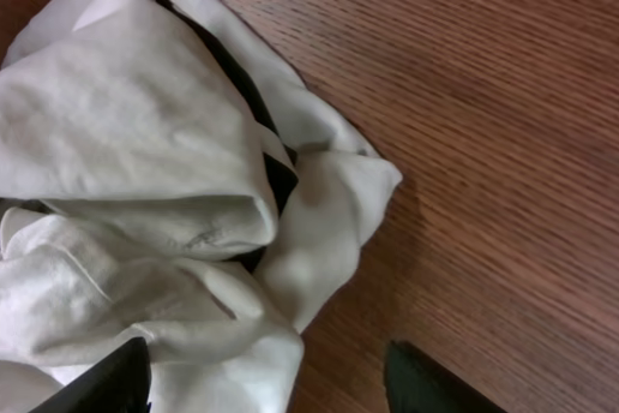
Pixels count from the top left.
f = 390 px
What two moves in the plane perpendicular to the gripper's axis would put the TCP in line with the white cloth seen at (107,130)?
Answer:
5 centimetres left, 5 centimetres up
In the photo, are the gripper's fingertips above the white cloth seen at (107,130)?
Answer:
no
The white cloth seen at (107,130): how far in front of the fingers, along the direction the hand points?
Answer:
4 centimetres
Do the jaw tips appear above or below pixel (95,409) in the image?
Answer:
above
